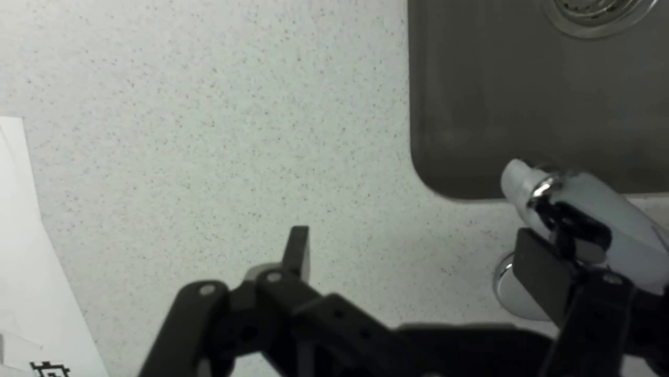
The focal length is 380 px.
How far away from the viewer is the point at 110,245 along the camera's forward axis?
1.042ft

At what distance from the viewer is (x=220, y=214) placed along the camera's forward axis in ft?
0.985

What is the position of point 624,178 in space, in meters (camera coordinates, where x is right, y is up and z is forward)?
(0.204, 0.008, 0.272)

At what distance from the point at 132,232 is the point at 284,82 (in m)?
0.176

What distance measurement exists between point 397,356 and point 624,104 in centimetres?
27.0

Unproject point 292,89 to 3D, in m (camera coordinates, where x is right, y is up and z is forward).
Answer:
(-0.029, 0.068, 0.262)

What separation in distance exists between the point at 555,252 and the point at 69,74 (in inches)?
12.43

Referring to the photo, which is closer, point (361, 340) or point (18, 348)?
point (361, 340)

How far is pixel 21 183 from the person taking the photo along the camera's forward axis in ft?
0.994

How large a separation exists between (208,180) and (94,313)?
0.175 metres

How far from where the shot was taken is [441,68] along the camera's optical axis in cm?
25.7

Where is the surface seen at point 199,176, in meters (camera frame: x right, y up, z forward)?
(-0.103, 0.010, 0.290)

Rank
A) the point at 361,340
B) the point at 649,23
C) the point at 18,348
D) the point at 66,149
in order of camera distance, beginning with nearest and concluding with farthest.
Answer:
the point at 361,340 < the point at 649,23 < the point at 66,149 < the point at 18,348

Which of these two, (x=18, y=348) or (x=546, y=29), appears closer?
(x=546, y=29)

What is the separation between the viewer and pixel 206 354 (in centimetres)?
8.7

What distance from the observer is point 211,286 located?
0.109 meters

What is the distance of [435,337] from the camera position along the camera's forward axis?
92mm

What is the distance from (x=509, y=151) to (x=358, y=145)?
0.108 m

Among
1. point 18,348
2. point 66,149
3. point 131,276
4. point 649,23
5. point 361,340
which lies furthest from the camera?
point 18,348

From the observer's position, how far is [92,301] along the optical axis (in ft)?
1.108

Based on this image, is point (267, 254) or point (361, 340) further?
point (267, 254)

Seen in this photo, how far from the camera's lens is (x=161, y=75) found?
266 millimetres

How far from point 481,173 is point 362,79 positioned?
11.1cm
